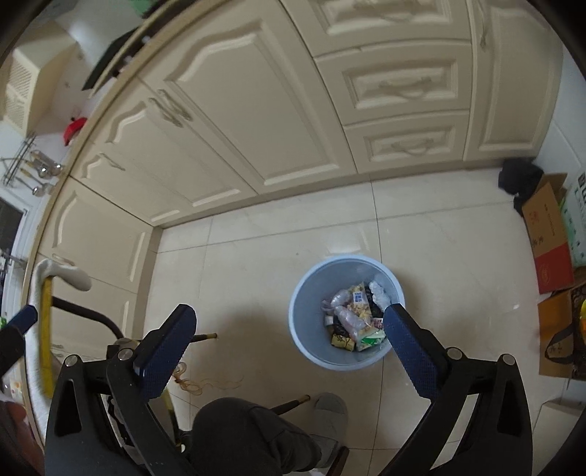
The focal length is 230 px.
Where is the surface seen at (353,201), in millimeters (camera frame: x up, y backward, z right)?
(143, -815, 248)

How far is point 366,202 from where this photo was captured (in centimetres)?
79.2

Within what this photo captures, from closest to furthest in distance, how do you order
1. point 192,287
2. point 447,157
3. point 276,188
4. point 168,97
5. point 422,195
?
point 168,97 → point 447,157 → point 422,195 → point 276,188 → point 192,287

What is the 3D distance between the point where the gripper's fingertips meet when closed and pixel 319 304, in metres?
0.495

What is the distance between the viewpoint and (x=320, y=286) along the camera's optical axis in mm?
572

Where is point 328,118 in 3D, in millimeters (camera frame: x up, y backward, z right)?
(332, -548, 113)

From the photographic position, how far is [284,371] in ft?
2.220

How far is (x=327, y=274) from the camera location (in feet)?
1.814

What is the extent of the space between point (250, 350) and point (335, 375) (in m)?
0.327

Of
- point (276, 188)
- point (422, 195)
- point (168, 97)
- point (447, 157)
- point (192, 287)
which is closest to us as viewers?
point (168, 97)

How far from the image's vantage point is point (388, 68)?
1.214 feet

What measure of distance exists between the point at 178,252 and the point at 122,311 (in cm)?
48.8

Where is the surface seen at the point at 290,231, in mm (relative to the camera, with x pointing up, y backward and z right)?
(32, -885, 13)

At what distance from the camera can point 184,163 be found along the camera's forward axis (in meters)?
0.732

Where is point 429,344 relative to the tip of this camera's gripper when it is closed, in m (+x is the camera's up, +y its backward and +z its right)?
(-0.005, 0.060, 0.055)

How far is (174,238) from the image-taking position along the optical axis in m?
1.210

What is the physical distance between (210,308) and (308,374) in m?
0.504

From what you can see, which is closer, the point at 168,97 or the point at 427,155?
the point at 168,97

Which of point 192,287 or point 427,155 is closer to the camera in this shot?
point 427,155

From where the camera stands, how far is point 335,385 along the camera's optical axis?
591 millimetres

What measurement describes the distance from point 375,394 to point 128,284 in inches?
50.42

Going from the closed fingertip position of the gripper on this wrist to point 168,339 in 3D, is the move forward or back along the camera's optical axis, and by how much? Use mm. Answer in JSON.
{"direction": "back", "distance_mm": 51}

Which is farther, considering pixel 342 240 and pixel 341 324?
pixel 342 240

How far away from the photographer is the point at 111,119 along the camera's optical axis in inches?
19.17

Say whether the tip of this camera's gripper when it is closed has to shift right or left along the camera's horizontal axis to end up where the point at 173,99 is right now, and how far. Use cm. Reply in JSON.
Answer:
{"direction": "left", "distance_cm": 31.5}

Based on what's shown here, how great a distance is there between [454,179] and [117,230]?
1.623m

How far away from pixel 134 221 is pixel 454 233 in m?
1.545
